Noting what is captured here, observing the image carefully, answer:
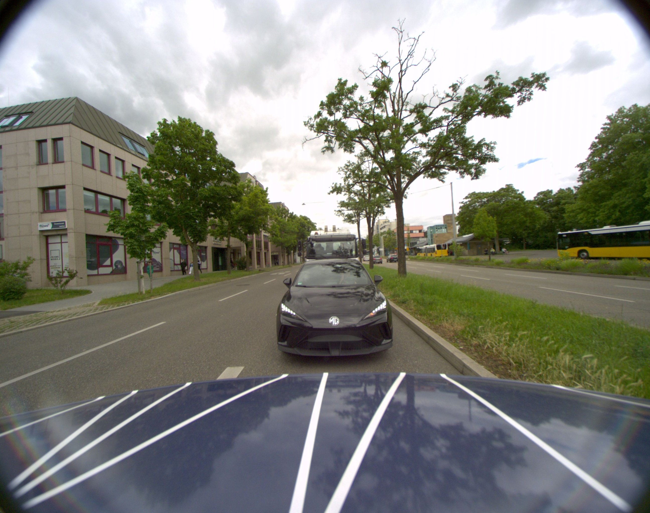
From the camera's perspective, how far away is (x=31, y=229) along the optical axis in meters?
15.7

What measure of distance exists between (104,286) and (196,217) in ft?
27.1

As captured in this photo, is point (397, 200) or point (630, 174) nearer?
point (397, 200)

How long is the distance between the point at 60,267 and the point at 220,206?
11444 millimetres

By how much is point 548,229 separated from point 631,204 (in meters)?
42.4

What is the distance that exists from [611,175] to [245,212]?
3704cm

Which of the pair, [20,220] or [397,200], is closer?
[397,200]

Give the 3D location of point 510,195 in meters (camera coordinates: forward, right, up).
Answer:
(38.68, 31.16, 10.87)

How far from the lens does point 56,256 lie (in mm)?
15943

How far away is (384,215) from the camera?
18483 mm

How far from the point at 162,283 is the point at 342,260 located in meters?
15.3

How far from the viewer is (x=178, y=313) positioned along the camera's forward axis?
774cm

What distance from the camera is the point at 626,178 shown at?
75.0 ft

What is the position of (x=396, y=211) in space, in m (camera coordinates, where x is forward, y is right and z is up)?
(11.96, 3.68, 2.47)

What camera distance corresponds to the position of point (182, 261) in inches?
1014

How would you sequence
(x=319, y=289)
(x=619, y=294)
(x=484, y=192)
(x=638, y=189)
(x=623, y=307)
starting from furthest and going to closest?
(x=484, y=192) > (x=638, y=189) > (x=619, y=294) > (x=623, y=307) > (x=319, y=289)

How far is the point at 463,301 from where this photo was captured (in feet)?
20.3

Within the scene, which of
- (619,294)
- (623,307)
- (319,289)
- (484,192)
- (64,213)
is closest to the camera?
(319,289)

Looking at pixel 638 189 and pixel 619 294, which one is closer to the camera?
pixel 619 294

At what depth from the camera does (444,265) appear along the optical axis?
92.6ft

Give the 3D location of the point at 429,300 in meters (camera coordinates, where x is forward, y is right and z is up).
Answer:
(6.74, 3.06, -1.23)

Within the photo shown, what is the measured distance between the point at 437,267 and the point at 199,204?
2330cm

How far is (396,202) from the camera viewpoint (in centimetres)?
1183
